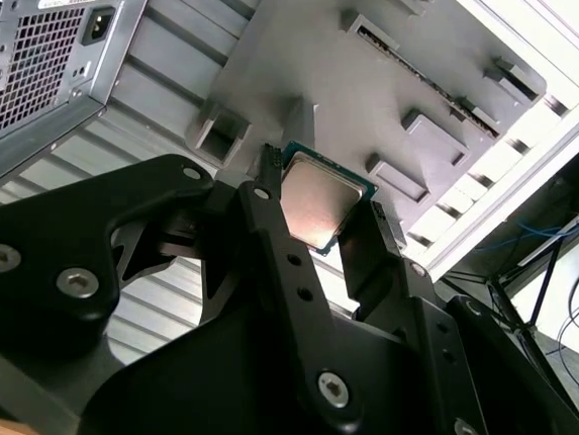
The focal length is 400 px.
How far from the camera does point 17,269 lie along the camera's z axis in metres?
0.062

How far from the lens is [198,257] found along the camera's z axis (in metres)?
0.110

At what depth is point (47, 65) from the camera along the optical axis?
23.0 centimetres

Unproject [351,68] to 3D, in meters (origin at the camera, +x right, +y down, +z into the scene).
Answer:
(0.047, -0.114, 0.306)

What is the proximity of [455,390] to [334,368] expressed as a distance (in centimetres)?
2.7

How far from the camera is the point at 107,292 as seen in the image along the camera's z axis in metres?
0.065

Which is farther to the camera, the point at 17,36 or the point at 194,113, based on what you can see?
the point at 194,113

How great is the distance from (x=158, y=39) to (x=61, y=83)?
0.083 metres

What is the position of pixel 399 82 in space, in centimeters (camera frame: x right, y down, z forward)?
(8.6, -10.5, 31.0)

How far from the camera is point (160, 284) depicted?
0.437m

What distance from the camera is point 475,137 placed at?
33.0 centimetres

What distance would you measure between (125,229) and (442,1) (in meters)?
0.288

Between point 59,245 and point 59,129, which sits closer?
point 59,245

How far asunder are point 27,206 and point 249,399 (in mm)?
53

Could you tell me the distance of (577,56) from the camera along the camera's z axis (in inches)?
11.92

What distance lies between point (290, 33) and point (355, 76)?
0.192ft

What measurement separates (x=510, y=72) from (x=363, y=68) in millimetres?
104

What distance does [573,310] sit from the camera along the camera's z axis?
1396 millimetres

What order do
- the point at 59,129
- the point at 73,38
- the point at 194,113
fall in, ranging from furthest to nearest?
the point at 194,113 > the point at 59,129 > the point at 73,38

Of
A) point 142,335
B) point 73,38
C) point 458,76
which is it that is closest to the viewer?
point 73,38

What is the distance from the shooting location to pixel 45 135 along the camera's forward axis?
25.4 centimetres

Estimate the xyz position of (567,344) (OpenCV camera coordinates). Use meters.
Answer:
(1.053, 0.481, 1.499)

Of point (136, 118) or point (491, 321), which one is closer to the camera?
point (491, 321)
